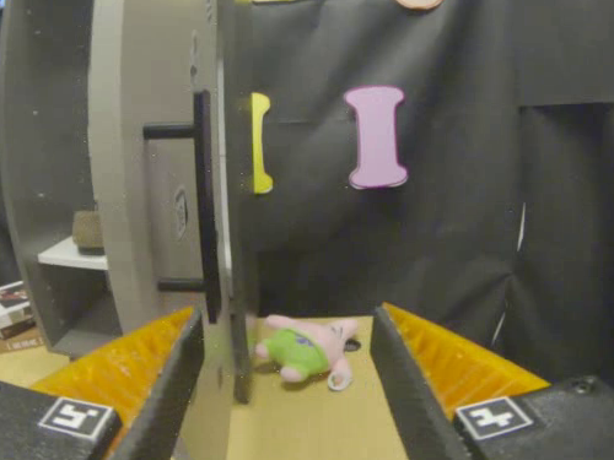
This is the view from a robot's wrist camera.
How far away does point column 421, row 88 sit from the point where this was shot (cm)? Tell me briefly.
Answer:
Point column 421, row 88 lies at roughly 98.0 cm from the camera.
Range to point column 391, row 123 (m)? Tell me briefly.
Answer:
Point column 391, row 123 sits 1.012 m from the camera.
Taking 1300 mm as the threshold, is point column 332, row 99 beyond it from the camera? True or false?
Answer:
False.
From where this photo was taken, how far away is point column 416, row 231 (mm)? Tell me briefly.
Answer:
Looking through the camera, point column 416, row 231 is about 1104 mm away.
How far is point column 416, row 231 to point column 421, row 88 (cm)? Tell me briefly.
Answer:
The distance from point column 416, row 231 to point column 421, row 88 is 45.6 cm.
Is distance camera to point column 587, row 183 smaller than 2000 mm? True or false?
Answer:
True.
